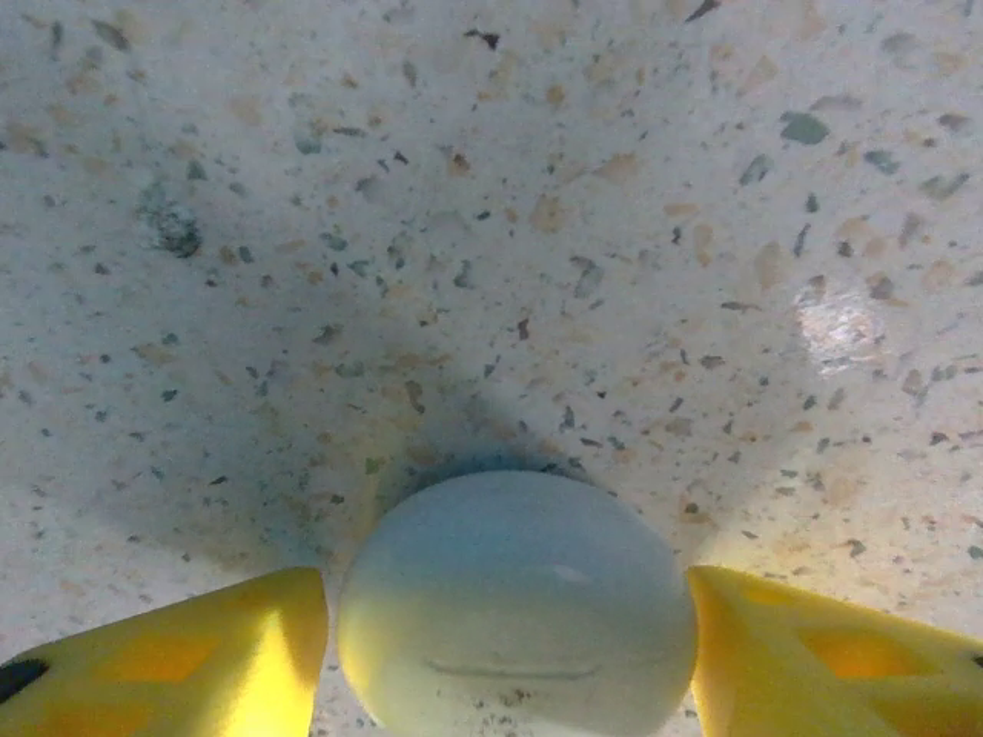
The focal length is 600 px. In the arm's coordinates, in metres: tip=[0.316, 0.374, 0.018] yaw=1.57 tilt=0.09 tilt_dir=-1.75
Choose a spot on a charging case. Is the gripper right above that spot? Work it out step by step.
Charging case: at (515, 607)
Where the gripper would land: (502, 598)
Gap right in the image ~ 0.003 m
Gap up in the image ~ 0.016 m
Image right, in the arm's axes = (cos(yaw), sin(yaw)) = (cos(1.57), sin(1.57)) = (0.001, 1.000)
Image up, in the arm's axes = (-sin(yaw), cos(yaw)) = (-1.000, 0.001)
Move = gap right * image right + gap up * image up = 0.003 * (0.001, 1.000) + 0.016 * (-1.000, 0.001) = (-0.016, 0.003) m
Goal = tip + move = (0.316, 0.374) + (-0.016, 0.003) = (0.300, 0.377) m
Distance to move = sqrt((-0.016)**2 + 0.003**2) = 0.016 m
Lined up (within 0.02 m)? 0.016 < 0.02, so yes
